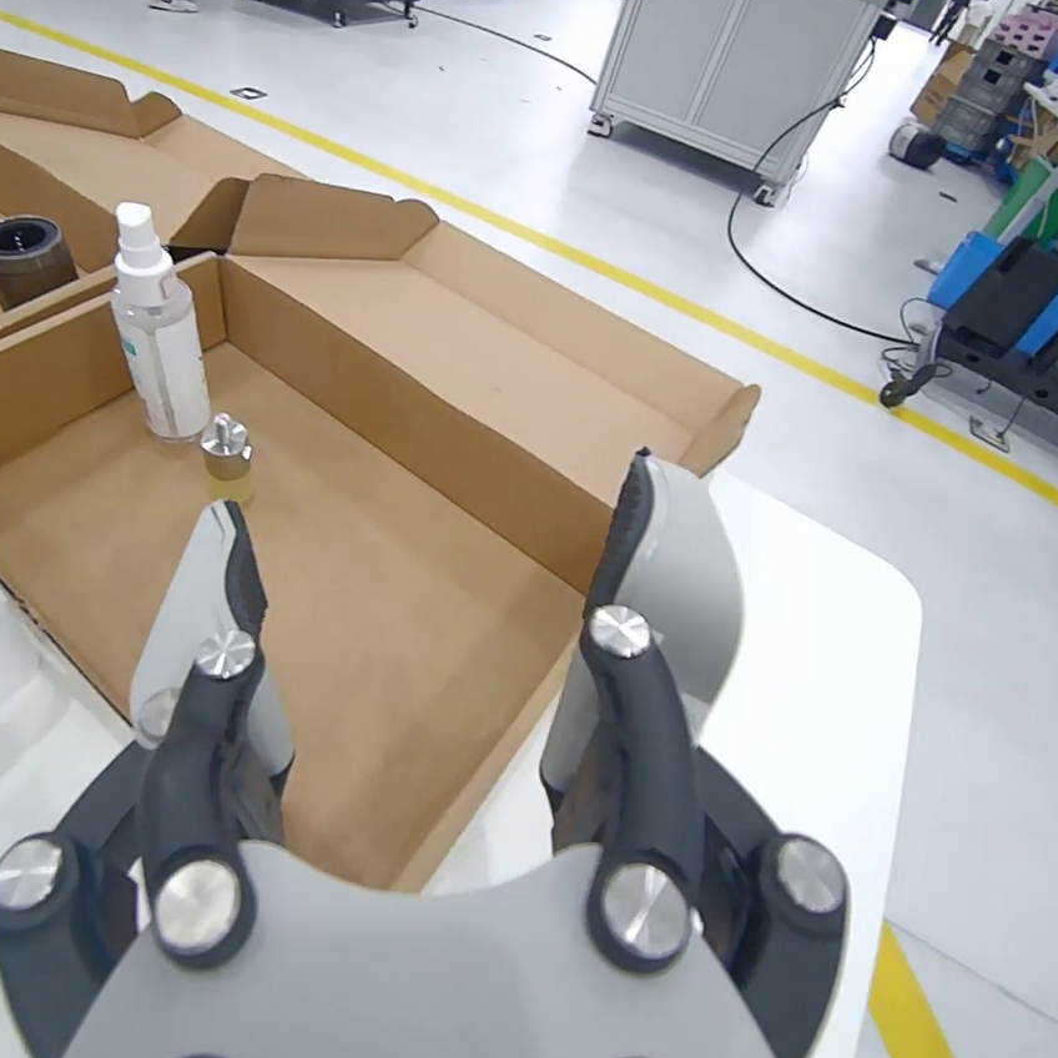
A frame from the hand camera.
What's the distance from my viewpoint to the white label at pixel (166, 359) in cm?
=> 32.4 cm
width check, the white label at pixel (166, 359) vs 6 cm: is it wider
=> no
